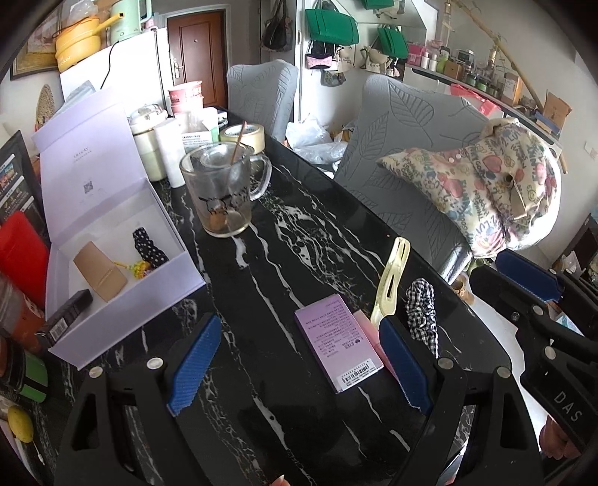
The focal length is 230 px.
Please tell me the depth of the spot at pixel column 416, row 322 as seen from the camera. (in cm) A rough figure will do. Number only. 21
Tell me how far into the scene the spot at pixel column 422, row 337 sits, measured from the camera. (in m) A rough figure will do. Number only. 0.19
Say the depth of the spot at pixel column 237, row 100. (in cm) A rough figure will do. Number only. 72
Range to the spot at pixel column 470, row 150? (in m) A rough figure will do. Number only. 0.29
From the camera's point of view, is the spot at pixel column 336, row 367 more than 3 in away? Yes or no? yes
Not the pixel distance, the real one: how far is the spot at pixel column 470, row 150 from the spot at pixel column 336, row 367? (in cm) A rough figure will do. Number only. 40
